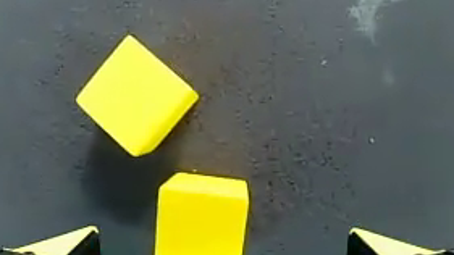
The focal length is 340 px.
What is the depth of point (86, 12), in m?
0.143
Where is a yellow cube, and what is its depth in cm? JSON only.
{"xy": [136, 99], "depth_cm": 11.2}
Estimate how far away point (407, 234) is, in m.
0.134
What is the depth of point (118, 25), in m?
0.142
